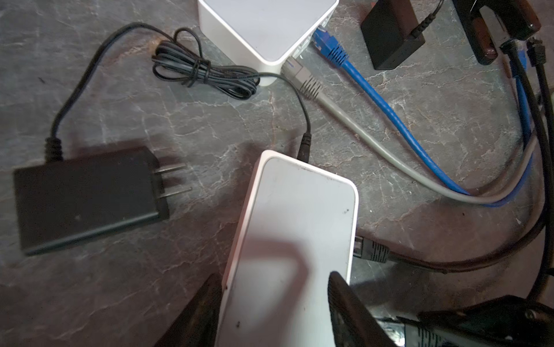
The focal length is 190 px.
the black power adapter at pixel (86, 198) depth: 8.5 centimeters
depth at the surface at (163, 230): 11.2 centimeters
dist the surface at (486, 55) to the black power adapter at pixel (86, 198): 40.9 centimeters
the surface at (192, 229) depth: 11.6 centimeters
